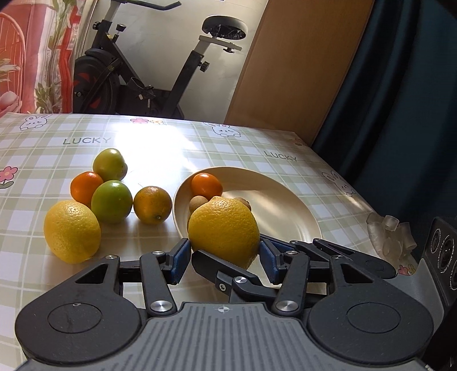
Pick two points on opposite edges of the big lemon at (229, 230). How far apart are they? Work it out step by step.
True span ≈ 4.9 cm
Edge pixels: (190, 216), (259, 241)
Span in pixels = √((259 − 190)² + (241 − 216)²) = 73 px
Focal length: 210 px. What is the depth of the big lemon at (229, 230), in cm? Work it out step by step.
Depth = focal length × true span / span in pixels = 210 × 4.9 / 73 = 14.1 cm
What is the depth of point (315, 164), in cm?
50.6
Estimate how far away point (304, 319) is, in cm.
5.5
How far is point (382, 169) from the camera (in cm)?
43.6
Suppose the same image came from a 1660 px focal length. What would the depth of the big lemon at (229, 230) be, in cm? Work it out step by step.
Depth = focal length × true span / span in pixels = 1660 × 4.9 / 73 = 111.4 cm
